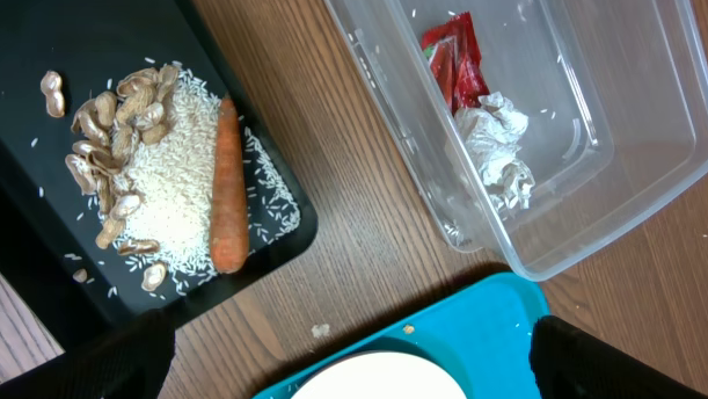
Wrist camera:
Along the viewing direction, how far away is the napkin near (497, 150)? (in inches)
10.2 inches
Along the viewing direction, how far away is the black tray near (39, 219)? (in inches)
10.3 inches
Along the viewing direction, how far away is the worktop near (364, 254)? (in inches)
12.7 inches
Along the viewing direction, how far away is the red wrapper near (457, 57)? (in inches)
11.4 inches
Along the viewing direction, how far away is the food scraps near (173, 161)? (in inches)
10.6 inches
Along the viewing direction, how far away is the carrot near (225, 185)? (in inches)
10.6 inches
